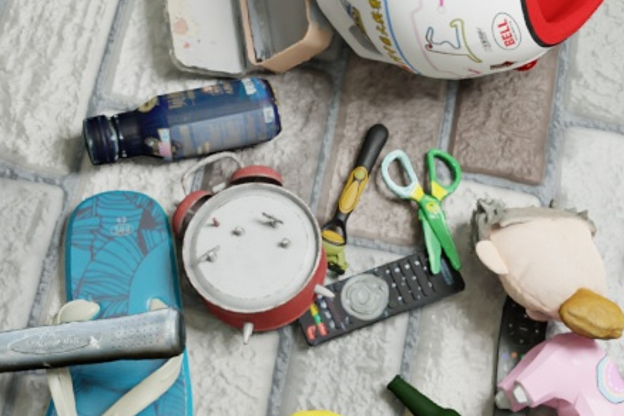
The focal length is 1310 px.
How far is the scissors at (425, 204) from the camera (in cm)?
110.6
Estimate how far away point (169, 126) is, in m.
1.061
